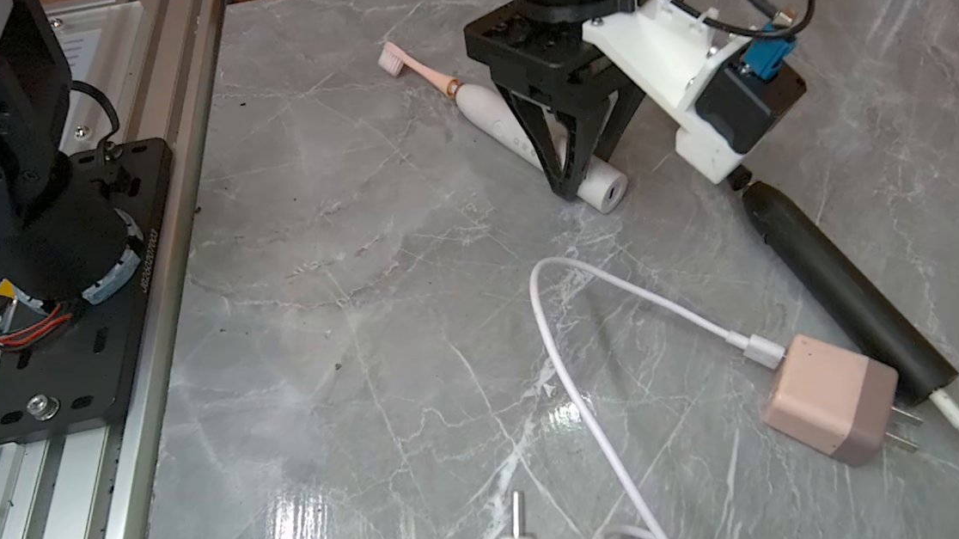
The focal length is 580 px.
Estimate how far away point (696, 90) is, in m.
0.250
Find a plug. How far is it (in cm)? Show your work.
Position in the image: (830, 407)
Endpoints: (827, 454), (869, 358)
Apparent size = √((869 - 827)² + (454 - 358)²) = 105 px
Actual size ≈ 4.4 cm
Depth = focal length · actual size / apparent size = 580 · 4.4 / 105 = 24.3 cm
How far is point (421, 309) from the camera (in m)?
0.322
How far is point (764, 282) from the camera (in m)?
0.319
